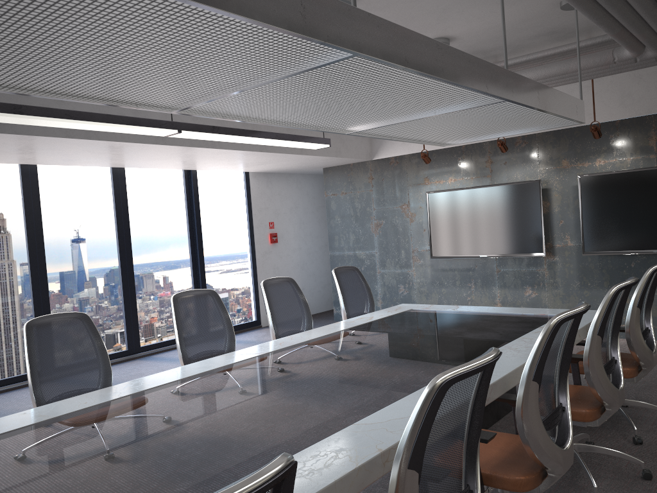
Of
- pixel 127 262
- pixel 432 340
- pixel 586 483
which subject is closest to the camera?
pixel 586 483

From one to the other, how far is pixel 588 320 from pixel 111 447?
333 cm

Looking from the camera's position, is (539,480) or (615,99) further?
(615,99)

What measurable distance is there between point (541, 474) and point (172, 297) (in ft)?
9.11

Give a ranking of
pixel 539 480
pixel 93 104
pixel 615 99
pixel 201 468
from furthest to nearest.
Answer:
1. pixel 615 99
2. pixel 93 104
3. pixel 539 480
4. pixel 201 468

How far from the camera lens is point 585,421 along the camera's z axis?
311 centimetres

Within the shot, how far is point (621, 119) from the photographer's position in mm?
6510

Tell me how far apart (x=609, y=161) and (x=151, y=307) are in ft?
20.2

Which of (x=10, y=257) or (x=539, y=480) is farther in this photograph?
(x=10, y=257)

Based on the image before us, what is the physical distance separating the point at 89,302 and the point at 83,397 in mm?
4513

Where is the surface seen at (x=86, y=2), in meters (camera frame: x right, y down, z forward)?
(-0.74, -0.75, 1.75)

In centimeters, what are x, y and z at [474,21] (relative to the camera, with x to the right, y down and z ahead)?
(134, -207, 524)

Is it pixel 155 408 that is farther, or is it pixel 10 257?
pixel 10 257

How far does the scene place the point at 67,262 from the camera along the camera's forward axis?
277 inches

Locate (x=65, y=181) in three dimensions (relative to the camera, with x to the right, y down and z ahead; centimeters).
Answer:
(-327, -80, 706)

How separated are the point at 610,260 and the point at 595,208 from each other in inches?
25.0

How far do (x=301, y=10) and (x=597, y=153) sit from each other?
221 inches

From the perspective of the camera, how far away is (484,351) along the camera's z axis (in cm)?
344

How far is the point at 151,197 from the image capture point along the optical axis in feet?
26.2

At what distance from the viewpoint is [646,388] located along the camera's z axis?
4817 mm

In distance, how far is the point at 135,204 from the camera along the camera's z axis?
25.5 feet

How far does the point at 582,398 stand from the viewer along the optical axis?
3336 mm

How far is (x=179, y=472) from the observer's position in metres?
2.01
